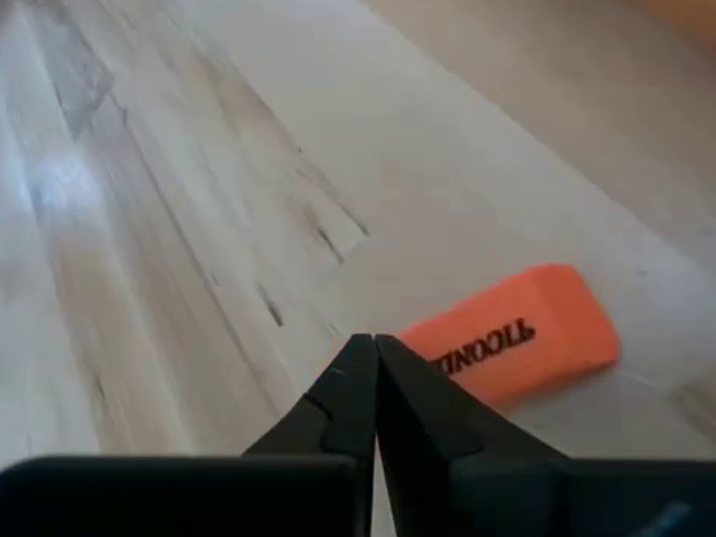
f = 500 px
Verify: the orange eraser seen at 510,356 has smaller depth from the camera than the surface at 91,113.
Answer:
yep
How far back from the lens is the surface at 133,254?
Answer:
19.1 centimetres
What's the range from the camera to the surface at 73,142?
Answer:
24.0 centimetres
